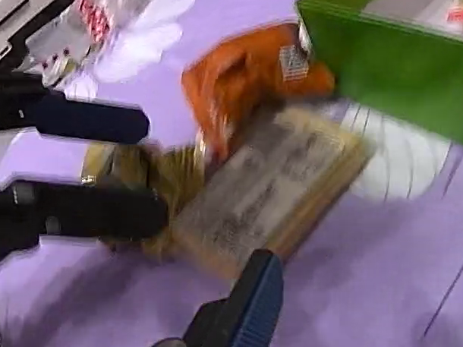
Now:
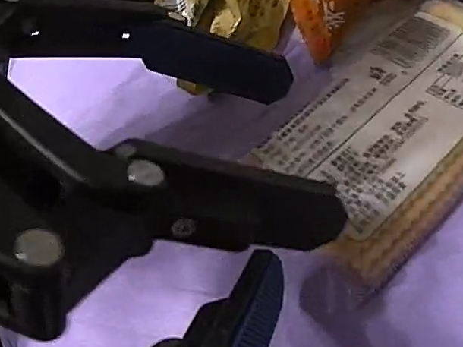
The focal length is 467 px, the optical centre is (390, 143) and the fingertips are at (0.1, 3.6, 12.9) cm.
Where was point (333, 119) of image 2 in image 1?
[222, 196]
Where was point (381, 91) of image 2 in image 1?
[250, 175]
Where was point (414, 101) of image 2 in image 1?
[270, 180]
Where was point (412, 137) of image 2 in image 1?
[268, 203]
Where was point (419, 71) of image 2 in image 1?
[274, 160]
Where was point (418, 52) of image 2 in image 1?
[274, 148]
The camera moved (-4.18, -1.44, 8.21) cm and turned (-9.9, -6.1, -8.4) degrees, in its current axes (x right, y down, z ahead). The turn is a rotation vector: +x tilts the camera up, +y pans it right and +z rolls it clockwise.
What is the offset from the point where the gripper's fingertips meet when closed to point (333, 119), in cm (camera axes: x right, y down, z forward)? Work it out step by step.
In image 1: (222, 196)
Lens distortion: too large to triangulate
Estimated depth ≈ 14.5 cm
Right of the camera = (x - centre x) · depth / focal length = (333 - 390) · 14.5 / 467 = -1.8 cm
Down from the camera = (y - centre y) · depth / focal length = (119 - 143) · 14.5 / 467 = -0.7 cm
From the fingertips = (right, down, depth) - fingertips = (-1.8, -0.7, 14.5) - (0.1, 3.6, 12.9) = (-1.9, -4.3, 1.6) cm
If I closed now, would that point be between the fingertips? no
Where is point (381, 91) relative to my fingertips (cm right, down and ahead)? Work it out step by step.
In image 1: (250, 175)
Lens distortion: too large to triangulate
Estimated depth ≈ 14.8 cm
Right of the camera = (x - centre x) · depth / focal length = (381 - 390) · 14.8 / 467 = -0.3 cm
Down from the camera = (y - centre y) · depth / focal length = (91 - 143) · 14.8 / 467 = -1.6 cm
From the fingertips = (right, down, depth) - fingertips = (-0.3, -1.6, 14.8) - (0.1, 3.6, 12.9) = (-0.4, -5.2, 1.9) cm
If I closed now, would that point be between the fingertips? no
